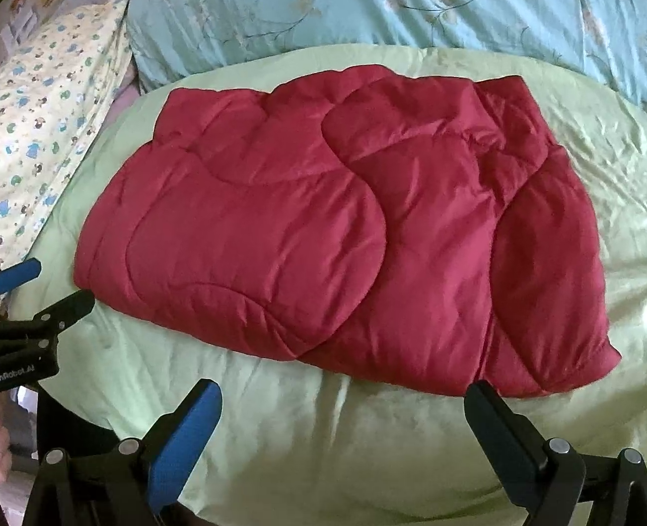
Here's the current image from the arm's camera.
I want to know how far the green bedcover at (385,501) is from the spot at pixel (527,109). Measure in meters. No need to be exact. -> 0.34 metres.
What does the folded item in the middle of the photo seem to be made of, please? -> It seems to be made of soft, padded fabric with stitched quilting.
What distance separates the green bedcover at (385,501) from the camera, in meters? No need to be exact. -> 0.15 metres.
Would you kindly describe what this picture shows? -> A folded red quilt lies on a pale green sheet, with a light blue floral cloth behind it, a white patterned cloth at the upper left, and black and blue gripper parts at the left and bottom edges.
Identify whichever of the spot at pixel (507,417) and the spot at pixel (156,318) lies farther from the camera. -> The spot at pixel (156,318).
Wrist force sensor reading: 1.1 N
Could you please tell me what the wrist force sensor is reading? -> 1.1 N
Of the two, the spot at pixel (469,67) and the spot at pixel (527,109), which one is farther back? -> The spot at pixel (469,67).
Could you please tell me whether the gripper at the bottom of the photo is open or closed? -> It is open.
